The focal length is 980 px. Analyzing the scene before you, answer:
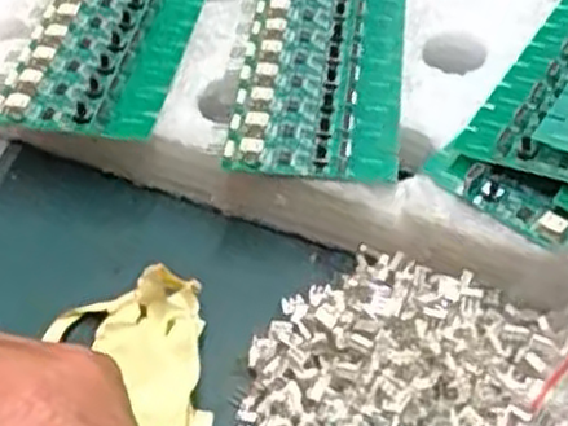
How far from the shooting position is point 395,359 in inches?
12.48

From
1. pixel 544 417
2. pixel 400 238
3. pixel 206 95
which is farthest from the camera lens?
pixel 206 95

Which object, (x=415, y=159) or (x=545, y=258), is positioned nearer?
(x=545, y=258)

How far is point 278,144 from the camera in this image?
351 millimetres

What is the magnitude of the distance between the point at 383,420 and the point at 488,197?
8.5 cm

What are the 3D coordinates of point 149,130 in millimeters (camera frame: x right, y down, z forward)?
(-50, -31, 364)

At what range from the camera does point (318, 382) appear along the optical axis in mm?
322

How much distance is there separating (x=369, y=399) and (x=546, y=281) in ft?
0.23

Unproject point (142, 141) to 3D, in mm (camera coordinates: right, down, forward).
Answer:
(-53, -27, 368)

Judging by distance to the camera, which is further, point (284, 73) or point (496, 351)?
point (284, 73)

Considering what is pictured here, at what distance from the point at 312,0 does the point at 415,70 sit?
2.31 inches

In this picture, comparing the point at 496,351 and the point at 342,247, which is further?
the point at 342,247

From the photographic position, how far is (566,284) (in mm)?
318

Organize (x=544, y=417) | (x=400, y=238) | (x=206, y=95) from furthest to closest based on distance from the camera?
(x=206, y=95) → (x=400, y=238) → (x=544, y=417)

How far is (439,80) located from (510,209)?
0.07m

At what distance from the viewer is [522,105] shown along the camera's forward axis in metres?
0.34

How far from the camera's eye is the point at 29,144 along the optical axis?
41.0cm

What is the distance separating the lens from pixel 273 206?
36.3 cm

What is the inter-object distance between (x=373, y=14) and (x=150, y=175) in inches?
4.46

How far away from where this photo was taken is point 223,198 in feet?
1.23

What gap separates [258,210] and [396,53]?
0.279 ft

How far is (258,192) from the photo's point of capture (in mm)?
359

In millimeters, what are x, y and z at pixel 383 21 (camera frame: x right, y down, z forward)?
(41, -79, 399)
